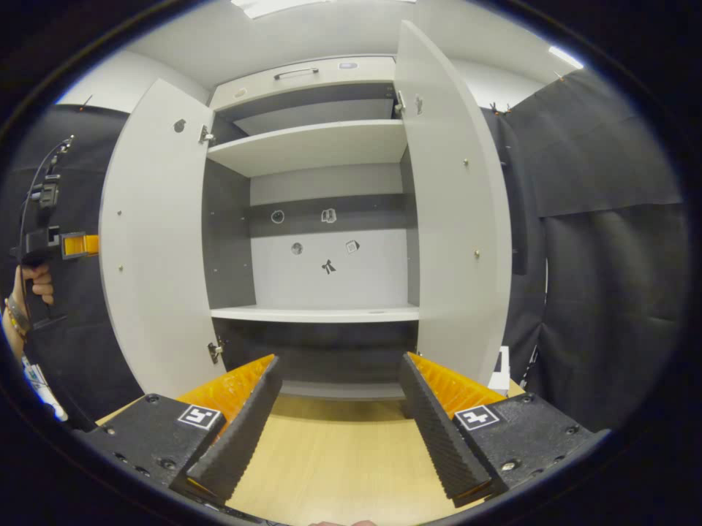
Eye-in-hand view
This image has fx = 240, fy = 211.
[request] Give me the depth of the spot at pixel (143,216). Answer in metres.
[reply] 0.286 metres
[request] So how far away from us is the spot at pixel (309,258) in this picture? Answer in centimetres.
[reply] 72.5 centimetres
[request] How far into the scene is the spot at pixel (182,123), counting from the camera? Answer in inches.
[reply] 12.9 inches
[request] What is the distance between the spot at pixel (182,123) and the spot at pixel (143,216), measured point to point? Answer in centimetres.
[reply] 26.6 centimetres
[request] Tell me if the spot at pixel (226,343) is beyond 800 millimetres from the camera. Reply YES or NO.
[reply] NO
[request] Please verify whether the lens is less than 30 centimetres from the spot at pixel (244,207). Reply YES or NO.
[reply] NO
